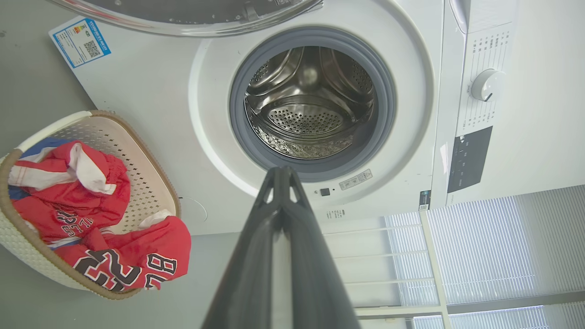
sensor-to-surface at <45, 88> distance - 416 mm
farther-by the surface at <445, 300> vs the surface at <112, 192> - 1264 mm
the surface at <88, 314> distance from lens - 423 mm
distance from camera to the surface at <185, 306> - 677 mm
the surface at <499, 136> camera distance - 469 mm
